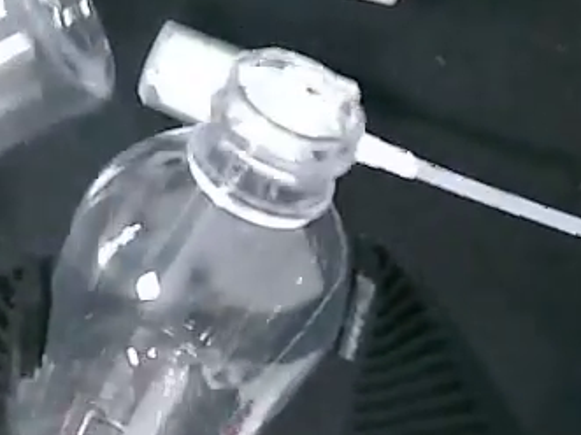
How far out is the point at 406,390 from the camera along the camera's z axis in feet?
0.336

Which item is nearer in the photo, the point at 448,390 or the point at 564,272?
the point at 448,390

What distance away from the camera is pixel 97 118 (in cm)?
17.2

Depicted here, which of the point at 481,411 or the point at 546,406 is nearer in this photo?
the point at 481,411

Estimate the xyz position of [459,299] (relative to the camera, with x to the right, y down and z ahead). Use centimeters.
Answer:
(3.7, 1.8, 18.9)

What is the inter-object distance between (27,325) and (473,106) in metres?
0.104

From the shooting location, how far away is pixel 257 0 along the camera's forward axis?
16.1cm

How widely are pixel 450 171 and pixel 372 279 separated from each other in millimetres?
60

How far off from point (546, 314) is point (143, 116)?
0.100m

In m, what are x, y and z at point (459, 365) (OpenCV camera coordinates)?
(0.021, 0.019, 0.107)

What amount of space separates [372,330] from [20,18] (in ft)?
0.242

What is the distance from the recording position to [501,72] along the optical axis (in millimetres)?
168

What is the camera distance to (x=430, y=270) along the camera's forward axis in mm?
186

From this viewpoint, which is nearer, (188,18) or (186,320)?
(186,320)

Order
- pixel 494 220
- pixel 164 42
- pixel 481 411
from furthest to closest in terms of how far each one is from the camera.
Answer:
pixel 494 220
pixel 164 42
pixel 481 411

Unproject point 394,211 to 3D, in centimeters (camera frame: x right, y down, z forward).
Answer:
(2.2, -0.1, 18.0)

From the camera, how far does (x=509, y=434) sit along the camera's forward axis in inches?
3.79

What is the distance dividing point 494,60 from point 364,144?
0.106ft

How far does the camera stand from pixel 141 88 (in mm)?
160

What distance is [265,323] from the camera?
0.118 meters

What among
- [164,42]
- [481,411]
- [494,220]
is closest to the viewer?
[481,411]

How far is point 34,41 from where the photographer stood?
4.98 inches

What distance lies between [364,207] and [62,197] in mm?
69
